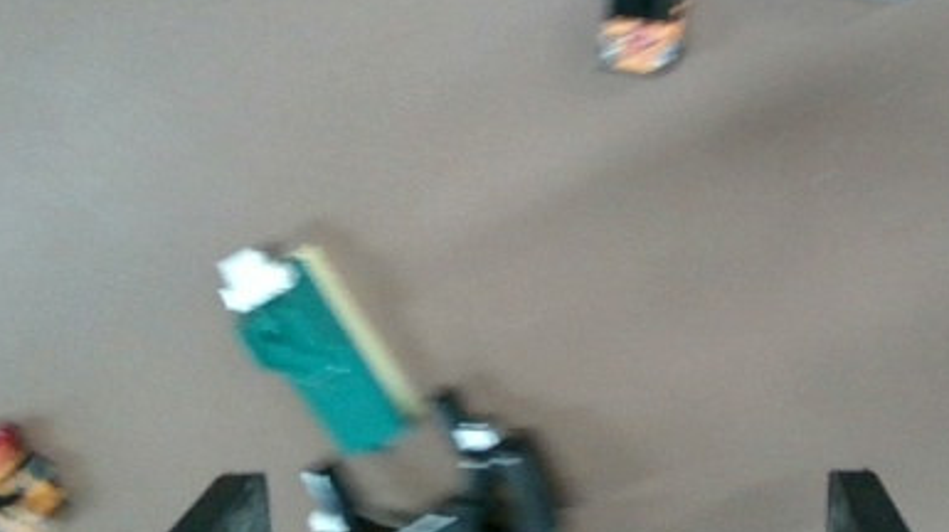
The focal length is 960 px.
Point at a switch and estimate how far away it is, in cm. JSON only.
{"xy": [324, 348], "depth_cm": 51.6}
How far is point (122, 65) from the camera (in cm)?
52.4
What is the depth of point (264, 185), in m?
0.533
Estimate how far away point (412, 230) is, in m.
0.528
